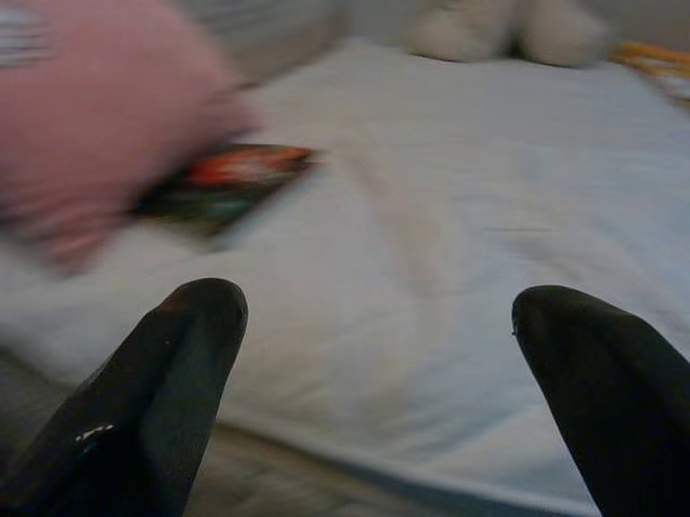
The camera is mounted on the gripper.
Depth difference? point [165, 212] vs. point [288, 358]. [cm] ~11.0 cm
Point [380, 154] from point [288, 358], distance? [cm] ~34.8 cm
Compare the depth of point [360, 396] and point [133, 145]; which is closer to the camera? Point [360, 396]
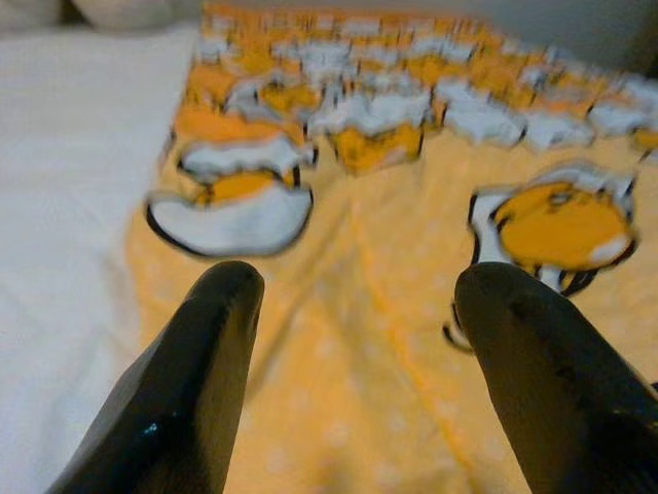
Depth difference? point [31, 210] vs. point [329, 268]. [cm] ~7.7 cm
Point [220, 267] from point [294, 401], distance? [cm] ~13.6 cm
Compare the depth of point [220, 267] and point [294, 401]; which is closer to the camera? Point [220, 267]
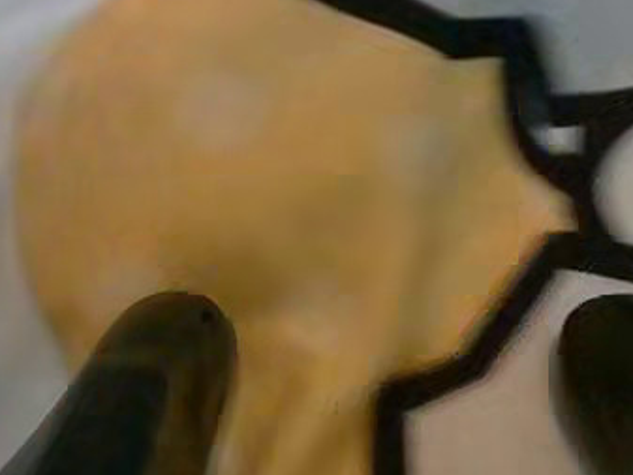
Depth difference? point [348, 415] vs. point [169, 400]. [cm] ~2.5 cm
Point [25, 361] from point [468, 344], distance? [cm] ~6.3 cm
